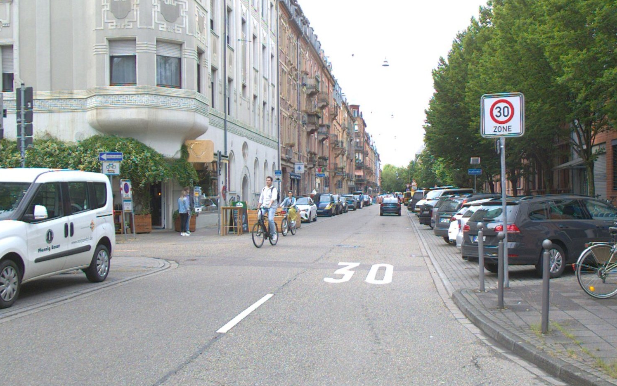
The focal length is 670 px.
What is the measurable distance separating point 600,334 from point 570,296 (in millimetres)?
2533

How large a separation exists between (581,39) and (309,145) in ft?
158

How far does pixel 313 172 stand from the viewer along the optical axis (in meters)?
69.7

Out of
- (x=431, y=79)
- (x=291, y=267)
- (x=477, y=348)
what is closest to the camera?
(x=477, y=348)

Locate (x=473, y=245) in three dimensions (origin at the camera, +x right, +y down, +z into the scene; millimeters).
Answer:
(3159, 953, 12623)

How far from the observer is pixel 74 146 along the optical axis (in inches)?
1056

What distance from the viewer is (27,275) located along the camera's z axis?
949cm

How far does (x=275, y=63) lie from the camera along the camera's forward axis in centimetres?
4918

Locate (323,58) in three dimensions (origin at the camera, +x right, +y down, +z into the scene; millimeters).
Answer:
(1822, -15326, 79914)

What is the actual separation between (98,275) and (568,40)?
14.5 meters

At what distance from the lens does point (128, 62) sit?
26.4 m

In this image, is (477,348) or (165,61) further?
(165,61)

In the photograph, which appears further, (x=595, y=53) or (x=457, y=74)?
(x=457, y=74)

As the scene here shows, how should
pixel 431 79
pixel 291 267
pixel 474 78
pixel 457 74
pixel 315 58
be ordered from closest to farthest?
1. pixel 291 267
2. pixel 474 78
3. pixel 457 74
4. pixel 431 79
5. pixel 315 58

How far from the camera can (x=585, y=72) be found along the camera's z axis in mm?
19961

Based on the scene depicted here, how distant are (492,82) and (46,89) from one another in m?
18.3

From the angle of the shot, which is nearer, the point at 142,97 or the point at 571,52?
the point at 571,52

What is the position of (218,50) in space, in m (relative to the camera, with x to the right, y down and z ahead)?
(-4.50, -6.79, 33.52)

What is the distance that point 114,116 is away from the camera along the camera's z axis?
1023 inches

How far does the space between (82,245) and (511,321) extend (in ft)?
22.6

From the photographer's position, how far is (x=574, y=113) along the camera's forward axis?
24.7 meters

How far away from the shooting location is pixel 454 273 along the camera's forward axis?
13.4 meters

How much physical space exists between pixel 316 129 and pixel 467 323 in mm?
59108
